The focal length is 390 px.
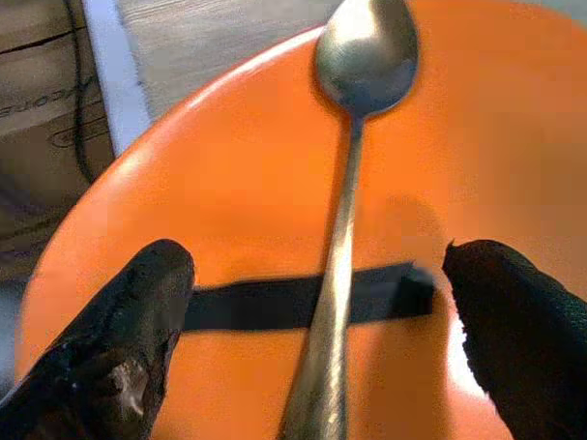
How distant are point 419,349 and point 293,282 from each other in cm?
3.9

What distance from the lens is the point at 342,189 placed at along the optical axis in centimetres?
12.6

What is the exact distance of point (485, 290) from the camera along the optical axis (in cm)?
8.4

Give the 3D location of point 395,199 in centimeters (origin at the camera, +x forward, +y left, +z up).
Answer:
(12.6, -3.3, 0.7)

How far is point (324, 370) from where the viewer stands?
102 mm

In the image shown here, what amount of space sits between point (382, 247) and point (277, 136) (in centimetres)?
5.3

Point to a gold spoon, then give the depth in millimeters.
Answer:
(344, 216), 121 millimeters

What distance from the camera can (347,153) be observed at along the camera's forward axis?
135mm

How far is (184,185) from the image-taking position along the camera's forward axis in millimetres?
130

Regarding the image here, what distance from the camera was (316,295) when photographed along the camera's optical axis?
0.11m

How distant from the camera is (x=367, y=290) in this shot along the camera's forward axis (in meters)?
0.11

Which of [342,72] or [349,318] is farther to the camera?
[342,72]

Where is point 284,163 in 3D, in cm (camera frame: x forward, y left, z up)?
(13.5, 0.3, 1.9)

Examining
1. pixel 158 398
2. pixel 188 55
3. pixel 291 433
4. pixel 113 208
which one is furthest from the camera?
pixel 188 55

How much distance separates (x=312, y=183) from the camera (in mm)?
131

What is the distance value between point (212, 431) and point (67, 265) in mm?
63

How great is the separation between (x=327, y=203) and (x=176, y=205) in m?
0.05

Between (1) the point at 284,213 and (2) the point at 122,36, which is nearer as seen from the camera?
(1) the point at 284,213
